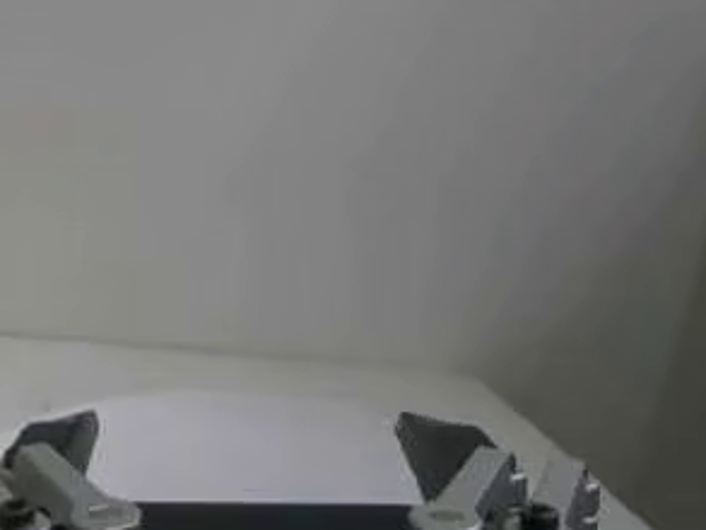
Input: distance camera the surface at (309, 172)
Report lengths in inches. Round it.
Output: 26 in from the camera.
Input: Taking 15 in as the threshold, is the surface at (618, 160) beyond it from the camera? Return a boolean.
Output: true
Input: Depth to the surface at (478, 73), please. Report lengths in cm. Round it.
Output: It's 68 cm away.
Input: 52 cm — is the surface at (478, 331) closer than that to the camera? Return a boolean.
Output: false
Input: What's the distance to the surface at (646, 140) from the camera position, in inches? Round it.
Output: I'd say 29 in.
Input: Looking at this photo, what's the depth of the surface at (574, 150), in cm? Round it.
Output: It's 72 cm away.
